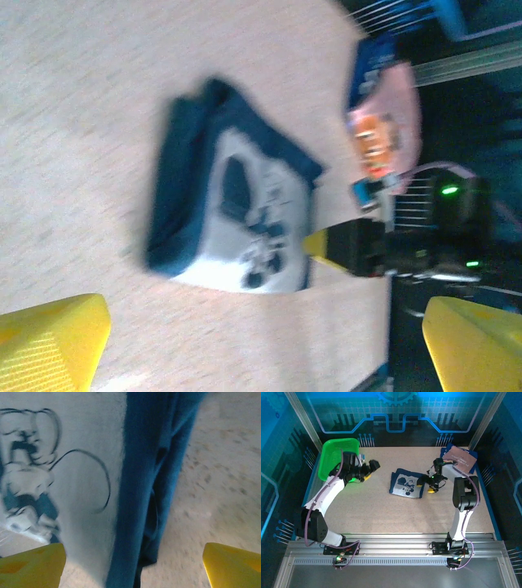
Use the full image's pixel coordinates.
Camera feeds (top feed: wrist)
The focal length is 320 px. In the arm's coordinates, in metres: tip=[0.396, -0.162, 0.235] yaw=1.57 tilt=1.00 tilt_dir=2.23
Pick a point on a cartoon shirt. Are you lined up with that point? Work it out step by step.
Cartoon shirt: at (237, 208)
Going straight down, the gripper lands at: (40, 254)
Offset right in the picture ≈ 0.160 m
Offset up in the picture ≈ 0.037 m
Picture right, in the arm's axes = (cos(yaw), sin(yaw)) = (cos(1.57), sin(1.57)) = (0.001, 1.000)
Picture up, in the arm's axes = (-sin(yaw), cos(yaw)) = (-1.000, 0.001)
Move = offset right · picture right + offset up · picture up = 0.160 · (0.001, 1.000) + 0.037 · (-1.000, 0.001) = (-0.037, 0.160) m
Goal = tip + move = (0.396, -0.162) + (-0.037, 0.160) = (0.359, -0.002) m
Distance to move = √((-0.037)² + 0.160²) = 0.164 m
Lined up (within 0.02 m)? 0.164 ≥ 0.02, so no
